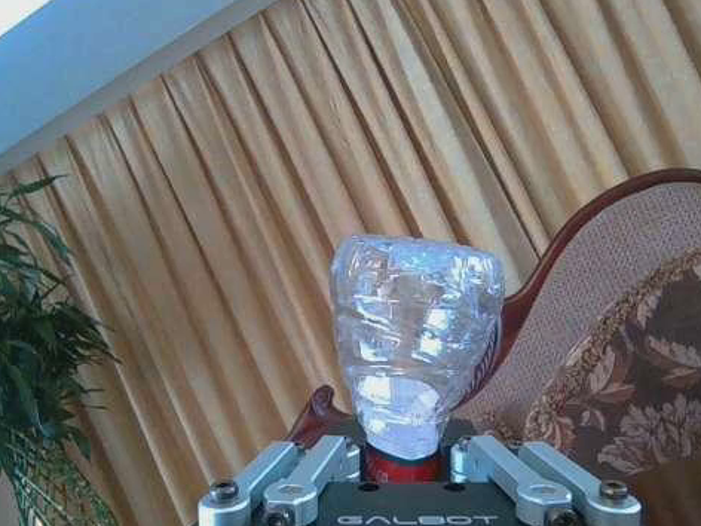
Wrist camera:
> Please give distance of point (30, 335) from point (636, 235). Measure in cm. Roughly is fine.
192 cm
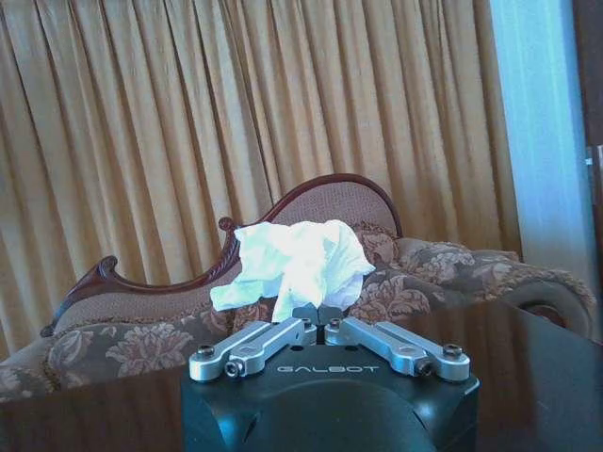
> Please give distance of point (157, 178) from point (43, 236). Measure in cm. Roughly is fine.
75 cm
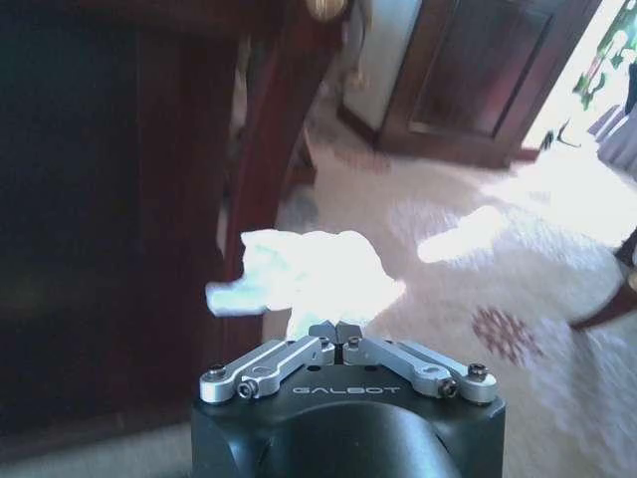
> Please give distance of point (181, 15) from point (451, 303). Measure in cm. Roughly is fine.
107 cm
